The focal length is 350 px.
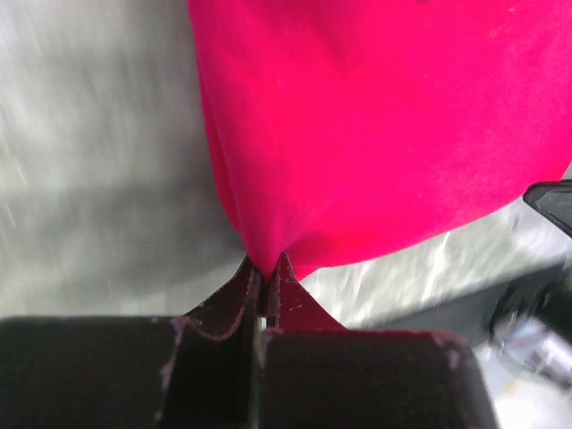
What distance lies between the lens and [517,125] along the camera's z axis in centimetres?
19.6

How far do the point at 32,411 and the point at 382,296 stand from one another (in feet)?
0.787

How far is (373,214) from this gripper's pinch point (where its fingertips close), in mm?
62

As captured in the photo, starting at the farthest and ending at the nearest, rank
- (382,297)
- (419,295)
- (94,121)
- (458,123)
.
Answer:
(419,295), (382,297), (458,123), (94,121)

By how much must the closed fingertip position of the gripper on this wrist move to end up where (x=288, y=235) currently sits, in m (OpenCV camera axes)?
(0.007, -0.010, 0.000)

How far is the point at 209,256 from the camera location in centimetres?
15.1

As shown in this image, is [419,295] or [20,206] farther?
[419,295]

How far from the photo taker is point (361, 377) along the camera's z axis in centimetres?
3.1

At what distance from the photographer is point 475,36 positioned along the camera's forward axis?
14.7 cm

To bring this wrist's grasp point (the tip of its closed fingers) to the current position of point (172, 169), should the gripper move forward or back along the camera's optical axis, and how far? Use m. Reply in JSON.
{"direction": "back", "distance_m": 0.029}

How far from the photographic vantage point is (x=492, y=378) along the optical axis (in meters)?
0.641

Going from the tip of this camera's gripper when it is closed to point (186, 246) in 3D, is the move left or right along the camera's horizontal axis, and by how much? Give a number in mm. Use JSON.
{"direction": "left", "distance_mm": 34}

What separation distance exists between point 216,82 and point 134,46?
0.97 inches

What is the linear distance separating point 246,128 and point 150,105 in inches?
1.22

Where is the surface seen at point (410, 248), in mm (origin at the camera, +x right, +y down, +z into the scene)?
(83, 21, 229)

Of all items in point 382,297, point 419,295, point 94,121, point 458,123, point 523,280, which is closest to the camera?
point 94,121

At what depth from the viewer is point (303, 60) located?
0.118 meters

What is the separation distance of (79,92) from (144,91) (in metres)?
0.017

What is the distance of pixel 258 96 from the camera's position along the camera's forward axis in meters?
0.117

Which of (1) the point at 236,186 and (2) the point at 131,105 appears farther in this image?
(1) the point at 236,186

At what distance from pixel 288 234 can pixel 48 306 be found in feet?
0.310

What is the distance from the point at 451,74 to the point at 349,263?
102mm

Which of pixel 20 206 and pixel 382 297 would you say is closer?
pixel 20 206

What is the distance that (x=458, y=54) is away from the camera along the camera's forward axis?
5.83 inches

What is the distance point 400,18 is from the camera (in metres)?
0.125

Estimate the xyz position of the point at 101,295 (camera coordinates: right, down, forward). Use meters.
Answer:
(-0.071, 0.031, 0.135)

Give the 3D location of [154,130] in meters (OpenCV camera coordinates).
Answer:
(-0.041, -0.027, 0.110)
